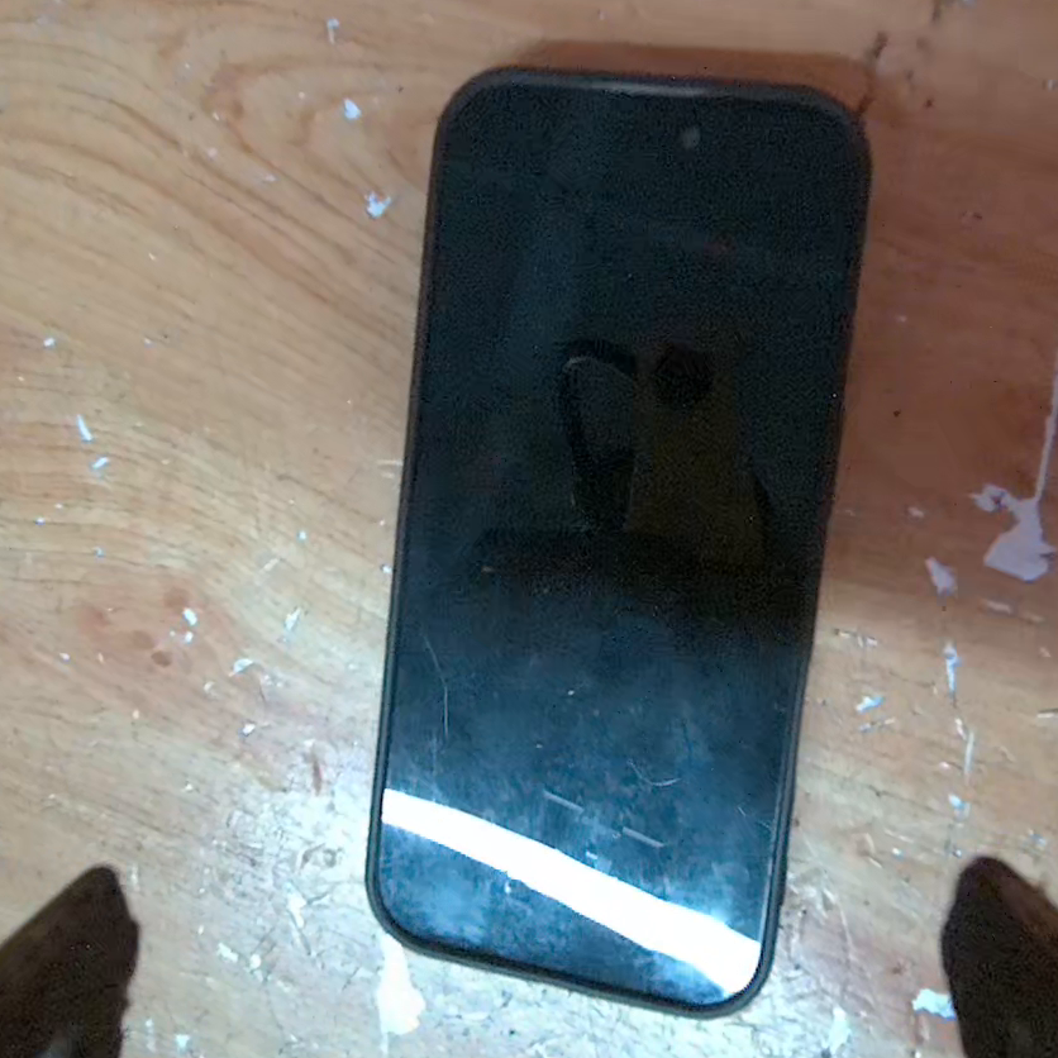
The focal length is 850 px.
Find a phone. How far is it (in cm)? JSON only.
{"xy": [643, 214], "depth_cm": 14.7}
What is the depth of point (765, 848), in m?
0.148
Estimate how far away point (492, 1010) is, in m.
0.165
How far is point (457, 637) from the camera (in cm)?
15.5
